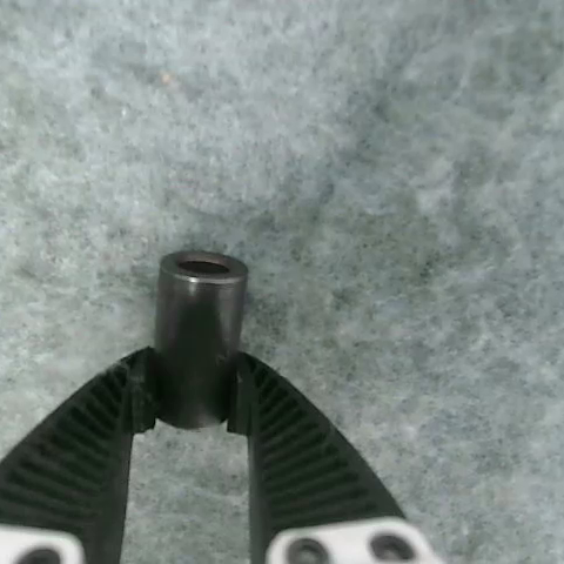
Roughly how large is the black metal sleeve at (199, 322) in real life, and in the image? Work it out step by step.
Actual size ≈ 3.9 cm
Edges: (191, 427), (205, 250)
Size in pixels = √((205 − 191)² + (427 − 250)²) = 178 px
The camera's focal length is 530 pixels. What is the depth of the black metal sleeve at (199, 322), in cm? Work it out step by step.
Distance = focal length × actual size ÷ size in pixels = 530 × 3.9 ÷ 178 = 11.6 cm
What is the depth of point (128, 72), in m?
0.114
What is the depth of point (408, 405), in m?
0.132
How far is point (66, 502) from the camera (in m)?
0.083
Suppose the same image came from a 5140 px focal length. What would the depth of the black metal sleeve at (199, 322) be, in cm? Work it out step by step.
Distance = focal length × actual size ÷ size in pixels = 5140 × 3.9 ÷ 178 = 112.6 cm
